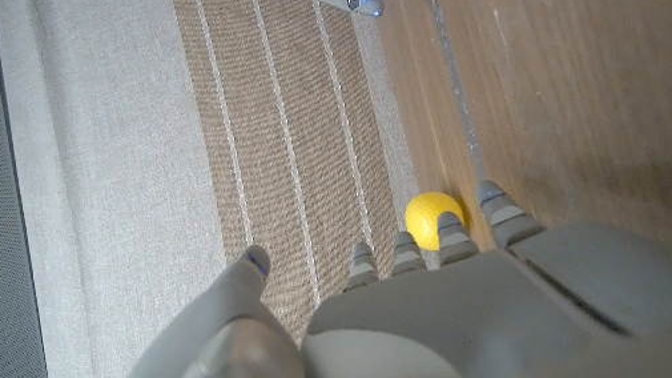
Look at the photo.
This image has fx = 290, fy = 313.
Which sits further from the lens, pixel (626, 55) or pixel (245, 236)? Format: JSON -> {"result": "pixel (245, 236)"}
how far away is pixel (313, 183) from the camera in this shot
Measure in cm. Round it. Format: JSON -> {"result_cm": 53}
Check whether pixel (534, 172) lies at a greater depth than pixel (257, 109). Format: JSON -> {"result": false}
